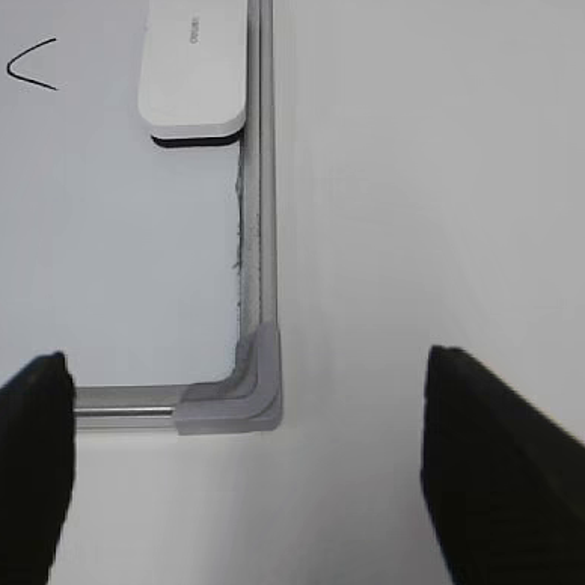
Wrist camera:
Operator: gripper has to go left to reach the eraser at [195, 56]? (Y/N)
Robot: Y
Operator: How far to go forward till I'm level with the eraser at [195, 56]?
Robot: 13.0in
